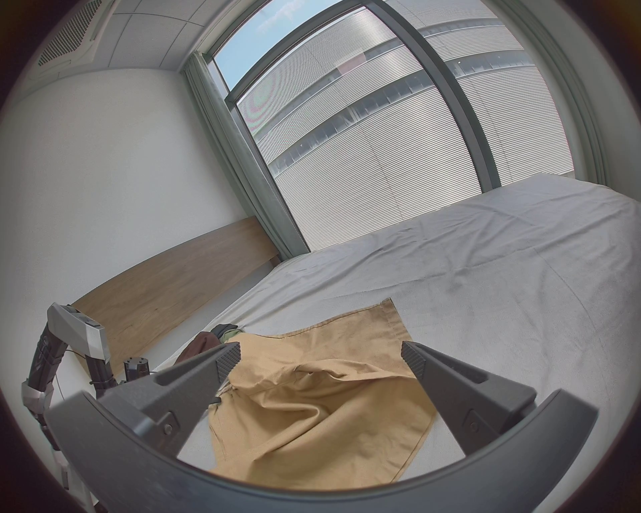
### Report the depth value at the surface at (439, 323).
~24.7 cm

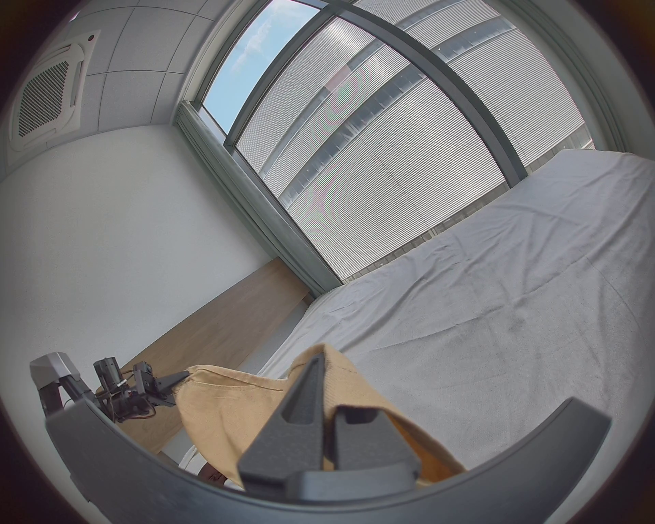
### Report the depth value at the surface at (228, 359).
~80.9 cm

